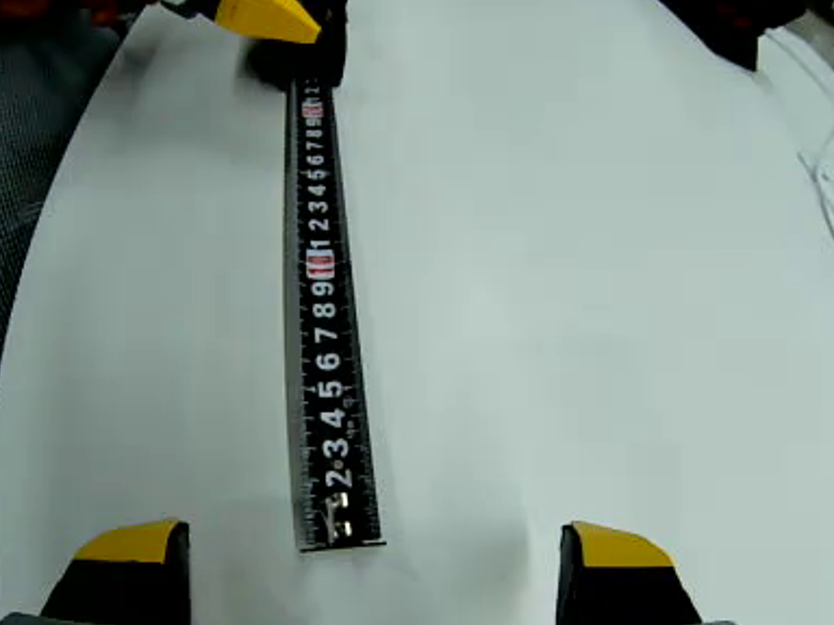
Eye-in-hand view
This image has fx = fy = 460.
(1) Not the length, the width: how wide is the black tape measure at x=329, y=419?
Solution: About 0.023 metres
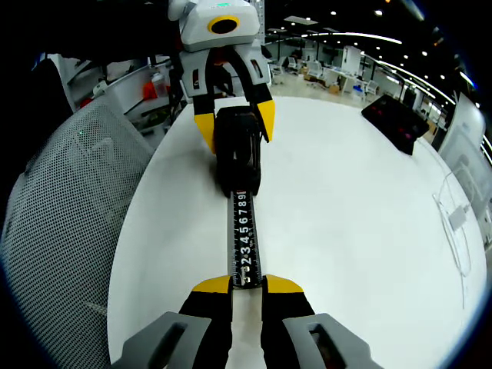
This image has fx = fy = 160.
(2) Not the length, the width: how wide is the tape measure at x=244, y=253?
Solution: About 0.022 metres
